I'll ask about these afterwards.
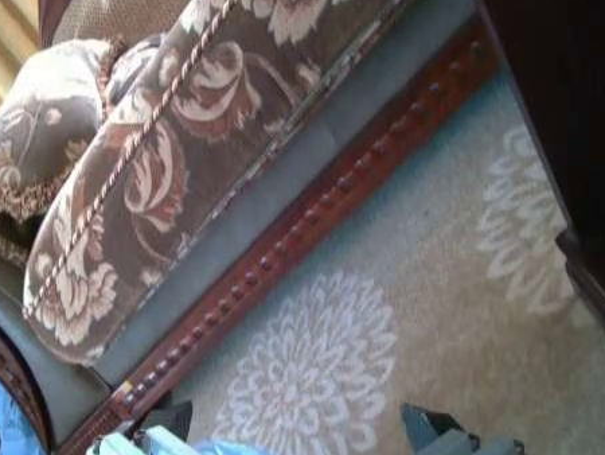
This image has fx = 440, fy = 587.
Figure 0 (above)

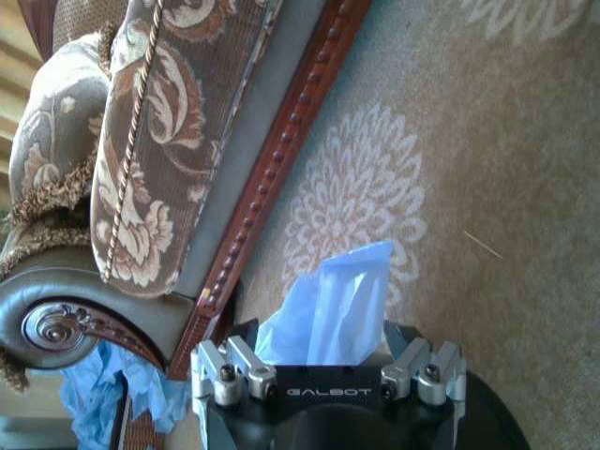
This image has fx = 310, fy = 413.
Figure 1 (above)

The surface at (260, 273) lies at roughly 0.956 meters from the camera.
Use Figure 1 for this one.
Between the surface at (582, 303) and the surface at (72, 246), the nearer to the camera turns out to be the surface at (582, 303).
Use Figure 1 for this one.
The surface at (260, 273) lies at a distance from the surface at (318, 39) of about 0.536 meters.
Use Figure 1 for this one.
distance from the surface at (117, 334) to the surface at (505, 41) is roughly 1.001 meters
